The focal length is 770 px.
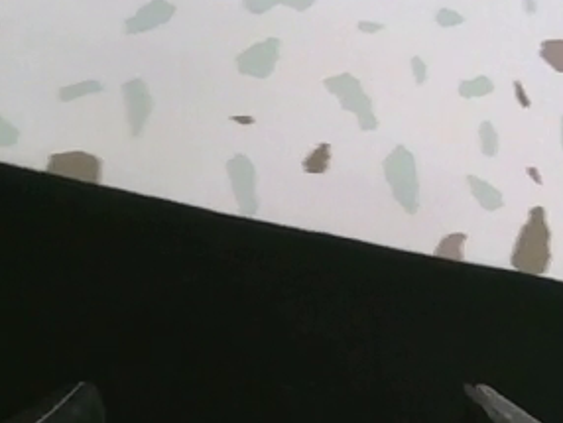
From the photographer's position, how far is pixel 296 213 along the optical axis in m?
0.204

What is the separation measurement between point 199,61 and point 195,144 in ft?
0.074

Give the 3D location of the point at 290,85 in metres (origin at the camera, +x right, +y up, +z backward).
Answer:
(0.003, 0.034, -0.213)

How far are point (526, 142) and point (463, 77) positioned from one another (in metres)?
0.030

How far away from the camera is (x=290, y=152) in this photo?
20.8 cm

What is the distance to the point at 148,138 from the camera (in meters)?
0.193

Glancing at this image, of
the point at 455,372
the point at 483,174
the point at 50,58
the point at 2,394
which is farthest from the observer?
the point at 483,174

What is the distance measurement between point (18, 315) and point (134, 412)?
3.4 cm

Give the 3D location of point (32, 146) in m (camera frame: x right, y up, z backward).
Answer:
(-0.057, 0.015, -0.181)

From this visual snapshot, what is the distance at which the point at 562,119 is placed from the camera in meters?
0.253

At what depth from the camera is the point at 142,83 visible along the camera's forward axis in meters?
0.196

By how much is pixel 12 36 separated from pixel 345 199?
92 mm

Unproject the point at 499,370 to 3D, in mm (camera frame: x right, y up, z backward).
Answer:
(63, -46, -218)

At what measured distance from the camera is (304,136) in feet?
0.693

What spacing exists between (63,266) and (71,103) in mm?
39

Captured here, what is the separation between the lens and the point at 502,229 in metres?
0.232

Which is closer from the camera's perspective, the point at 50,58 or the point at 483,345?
the point at 50,58

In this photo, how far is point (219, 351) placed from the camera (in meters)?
0.188

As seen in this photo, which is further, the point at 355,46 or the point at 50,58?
the point at 355,46

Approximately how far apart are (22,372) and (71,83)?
0.226ft

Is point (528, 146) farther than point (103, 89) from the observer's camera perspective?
Yes

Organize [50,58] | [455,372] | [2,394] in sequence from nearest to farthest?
[2,394], [50,58], [455,372]

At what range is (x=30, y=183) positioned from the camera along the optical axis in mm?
177
